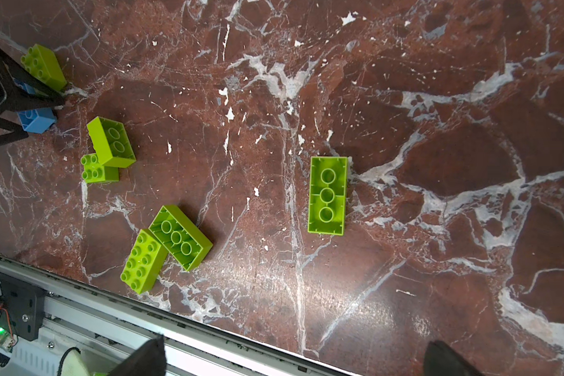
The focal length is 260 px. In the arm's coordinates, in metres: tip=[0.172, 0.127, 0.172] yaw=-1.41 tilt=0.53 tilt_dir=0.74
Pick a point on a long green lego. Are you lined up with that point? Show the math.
Long green lego: at (40, 63)
Spot straight below the gripper: (341, 252)
Offset right in the picture: about -0.365 m
Offset up in the picture: about 0.208 m
Picture right, in the arm's axes = (cos(yaw), sin(yaw)) = (cos(-1.41), sin(-1.41)) = (0.160, -0.987)
Picture up, in the arm's axes = (-sin(yaw), cos(yaw)) = (0.987, 0.160)
Move = offset right * picture right + offset up * picture up = -0.365 * (0.160, -0.987) + 0.208 * (0.987, 0.160) = (0.147, 0.394) m
Goal = tip + move = (0.172, 0.127) + (0.147, 0.394) = (0.319, 0.521) m
Length of the move = sqrt(0.147^2 + 0.394^2) = 0.421 m
Lined up (within 0.02 m)? 0.421 >= 0.02, so no
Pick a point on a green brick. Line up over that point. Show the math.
Green brick: at (107, 133)
Spot straight below the gripper: (341, 252)
Offset right in the picture: about -0.257 m
Offset up in the picture: about 0.120 m
Picture right, in the arm's axes = (cos(yaw), sin(yaw)) = (cos(-1.41), sin(-1.41)) = (0.160, -0.987)
Picture up, in the arm's axes = (-sin(yaw), cos(yaw)) = (0.987, 0.160)
Move = offset right * picture right + offset up * picture up = -0.257 * (0.160, -0.987) + 0.120 * (0.987, 0.160) = (0.077, 0.273) m
Goal = tip + move = (0.172, 0.127) + (0.077, 0.273) = (0.249, 0.400) m
Length of the move = sqrt(0.077^2 + 0.273^2) = 0.284 m
Lined up before moving (within 0.02 m)? 0.284 >= 0.02, so no
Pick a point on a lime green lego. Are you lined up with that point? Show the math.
Lime green lego: at (174, 230)
Spot straight below the gripper: (341, 252)
Offset right in the picture: about -0.174 m
Offset up in the picture: about 0.018 m
Picture right, in the arm's axes = (cos(yaw), sin(yaw)) = (cos(-1.41), sin(-1.41)) = (0.160, -0.987)
Picture up, in the arm's axes = (-sin(yaw), cos(yaw)) = (0.987, 0.160)
Move = offset right * picture right + offset up * picture up = -0.174 * (0.160, -0.987) + 0.018 * (0.987, 0.160) = (-0.010, 0.175) m
Goal = tip + move = (0.172, 0.127) + (-0.010, 0.175) = (0.162, 0.302) m
Length of the move = sqrt((-0.010)^2 + 0.175^2) = 0.175 m
Lined up (within 0.02 m)? 0.175 >= 0.02, so no
